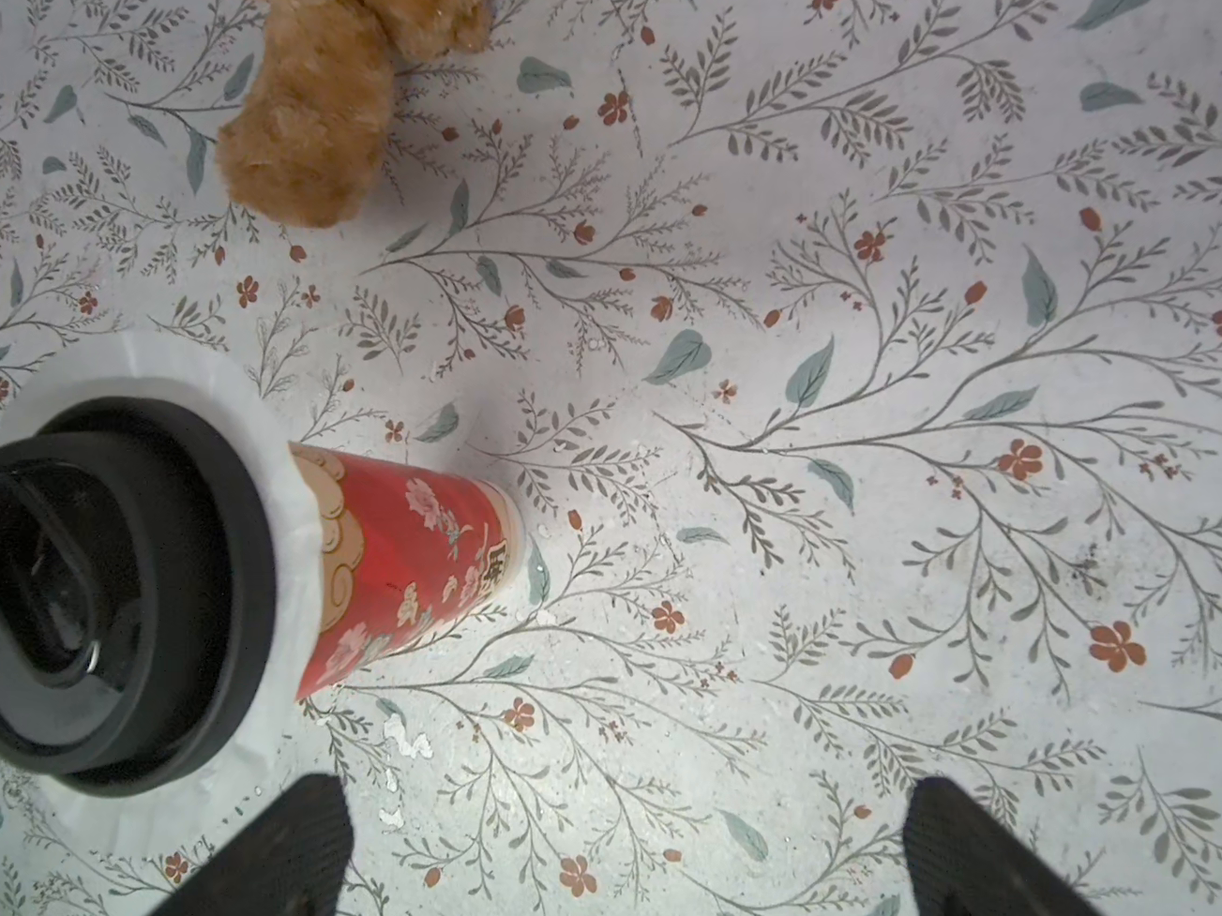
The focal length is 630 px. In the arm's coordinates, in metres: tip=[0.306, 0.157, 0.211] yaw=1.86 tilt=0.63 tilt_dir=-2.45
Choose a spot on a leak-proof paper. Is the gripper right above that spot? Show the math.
Leak-proof paper: at (283, 588)
Where the gripper would land: (751, 626)
Offset right in the image: about -0.096 m
Offset up in the image: about 0.028 m
Image right, in the arm's axes = (cos(yaw), sin(yaw)) = (cos(1.86), sin(1.86)) = (-0.285, 0.958)
Image up, in the arm's axes = (-sin(yaw), cos(yaw)) = (-0.958, -0.285)
Move = offset right * image right + offset up * image up = -0.096 * (-0.285, 0.958) + 0.028 * (-0.958, -0.285) = (0.001, -0.100) m
Goal = tip + move = (0.306, 0.157) + (0.001, -0.100) = (0.307, 0.057) m
Length of the move = sqrt(0.001^2 + (-0.100)^2) = 0.100 m
Lined up (within 0.02 m)? 0.100 >= 0.02, so no
